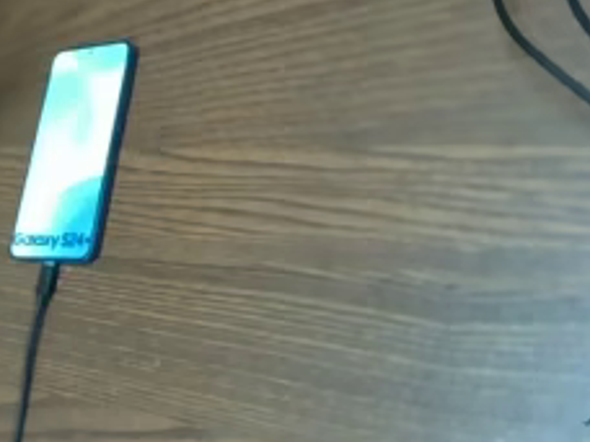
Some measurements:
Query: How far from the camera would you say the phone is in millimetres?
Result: Roughly 605 mm
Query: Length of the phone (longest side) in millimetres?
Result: Roughly 161 mm
